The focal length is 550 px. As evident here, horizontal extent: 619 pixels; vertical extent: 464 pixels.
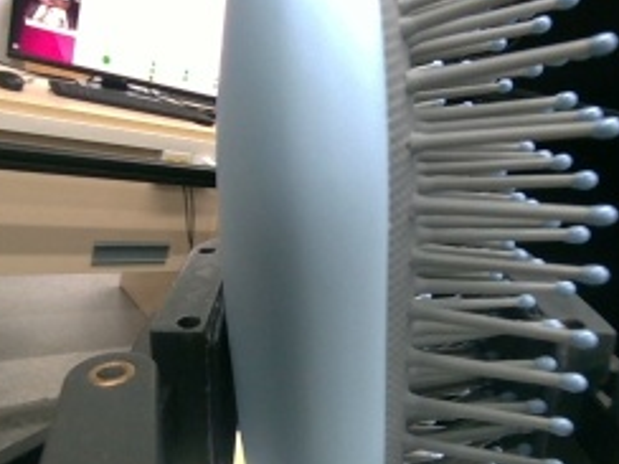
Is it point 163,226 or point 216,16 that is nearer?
point 163,226

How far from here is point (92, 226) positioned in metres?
1.362

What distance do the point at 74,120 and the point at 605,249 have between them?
3.771 ft

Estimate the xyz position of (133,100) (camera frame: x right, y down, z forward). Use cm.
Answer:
(-48.3, -36.0, 150.5)

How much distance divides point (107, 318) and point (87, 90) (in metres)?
0.778

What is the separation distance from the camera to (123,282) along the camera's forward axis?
6.794 feet

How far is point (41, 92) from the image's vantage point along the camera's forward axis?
1.316 metres

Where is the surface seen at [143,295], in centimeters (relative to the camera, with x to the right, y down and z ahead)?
(-59.1, 22.6, 193.4)

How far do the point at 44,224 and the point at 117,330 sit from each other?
0.598 m

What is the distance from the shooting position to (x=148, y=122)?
4.474 ft

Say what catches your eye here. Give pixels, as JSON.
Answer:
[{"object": "brush", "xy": [305, 196]}]

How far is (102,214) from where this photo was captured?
1.362 meters

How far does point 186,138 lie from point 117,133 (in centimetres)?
17.4

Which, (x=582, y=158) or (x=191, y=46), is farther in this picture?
(x=191, y=46)

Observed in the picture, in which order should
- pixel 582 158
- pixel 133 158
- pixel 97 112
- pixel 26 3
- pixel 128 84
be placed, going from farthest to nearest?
pixel 128 84 > pixel 26 3 > pixel 97 112 > pixel 582 158 > pixel 133 158

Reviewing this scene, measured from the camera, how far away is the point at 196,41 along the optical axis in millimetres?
1654

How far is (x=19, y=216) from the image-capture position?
1.249 metres

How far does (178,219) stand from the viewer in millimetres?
1491
